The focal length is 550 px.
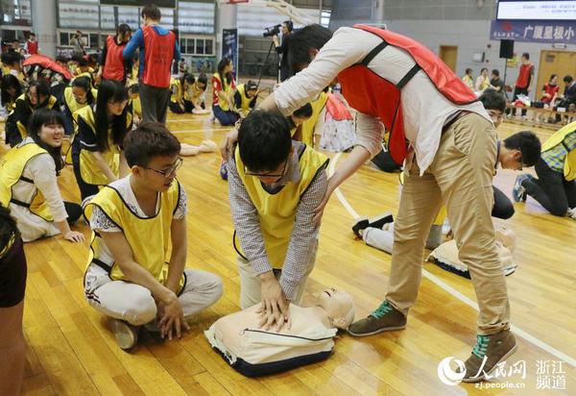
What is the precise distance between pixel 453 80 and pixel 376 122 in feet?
1.12

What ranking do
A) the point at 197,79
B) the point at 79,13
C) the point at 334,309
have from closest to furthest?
the point at 334,309, the point at 197,79, the point at 79,13

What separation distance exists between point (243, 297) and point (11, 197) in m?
1.61

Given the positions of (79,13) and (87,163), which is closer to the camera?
(87,163)

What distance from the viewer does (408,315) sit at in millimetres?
2455

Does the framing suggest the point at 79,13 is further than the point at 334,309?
Yes

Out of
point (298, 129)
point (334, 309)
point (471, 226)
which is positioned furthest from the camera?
point (298, 129)

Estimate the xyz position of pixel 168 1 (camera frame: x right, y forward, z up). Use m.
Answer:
(-3.08, 14.06, 5.07)

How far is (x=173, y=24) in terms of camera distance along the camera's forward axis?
16.5m

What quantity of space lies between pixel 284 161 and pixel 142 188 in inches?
23.7

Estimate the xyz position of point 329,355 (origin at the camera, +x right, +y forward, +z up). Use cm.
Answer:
(16, 208, -60)

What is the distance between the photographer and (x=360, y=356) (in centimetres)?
210

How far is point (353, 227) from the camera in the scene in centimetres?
340

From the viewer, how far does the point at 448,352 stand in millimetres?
2156

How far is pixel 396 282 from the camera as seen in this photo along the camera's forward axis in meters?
2.21

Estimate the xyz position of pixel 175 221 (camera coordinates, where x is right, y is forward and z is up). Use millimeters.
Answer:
(-448, 2166, -93)

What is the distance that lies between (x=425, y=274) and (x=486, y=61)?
40.5 feet

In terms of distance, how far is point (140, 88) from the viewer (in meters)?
4.95

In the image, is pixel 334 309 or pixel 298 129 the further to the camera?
pixel 298 129

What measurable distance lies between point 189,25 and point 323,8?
492 centimetres

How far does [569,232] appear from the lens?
3.83 meters

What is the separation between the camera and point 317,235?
2047 millimetres

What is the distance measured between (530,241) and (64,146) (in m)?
4.38
